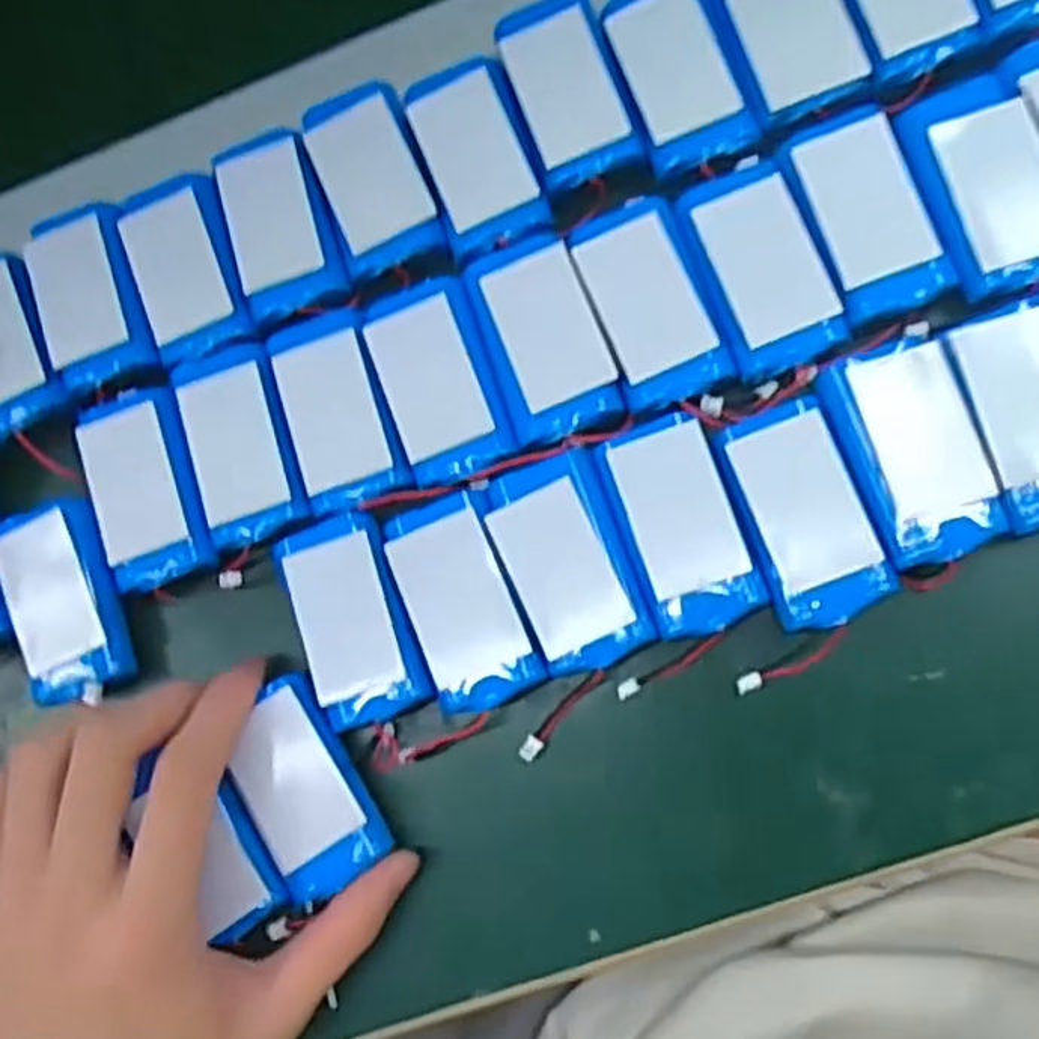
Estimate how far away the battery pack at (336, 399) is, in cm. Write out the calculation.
Edge pixels: (296, 325), (355, 505)
Real span: about 6.4 cm
Span in pixels = sqrt((355 - 296)^2 + (505 - 325)^2) = 189 px
Focal length: about 970 px
Distance from the camera = focal length * real span / span in pixels = 970 * 6.4 / 189 = 32.8 cm
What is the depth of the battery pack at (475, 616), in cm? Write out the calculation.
Edge pixels: (424, 508), (500, 705)
Real span: about 6.8 cm
Span in pixels = sqrt((500 - 424)^2 + (705 - 508)^2) = 211 px
Distance from the camera = focal length * real span / span in pixels = 970 * 6.8 / 211 = 31.3 cm
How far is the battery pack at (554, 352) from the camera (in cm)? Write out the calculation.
Edge pixels: (511, 247), (581, 430)
Real span: about 6.4 cm
Span in pixels = sqrt((581 - 511)^2 + (430 - 247)^2) = 196 px
Distance from the camera = focal length * real span / span in pixels = 970 * 6.4 / 196 = 31.7 cm
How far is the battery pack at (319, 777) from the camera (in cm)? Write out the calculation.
Edge pixels: (260, 691), (359, 876)
Real span: about 6.8 cm
Span in pixels = sqrt((359 - 260)^2 + (876 - 691)^2) = 210 px
Distance from the camera = focal length * real span / span in pixels = 970 * 6.8 / 210 = 31.4 cm
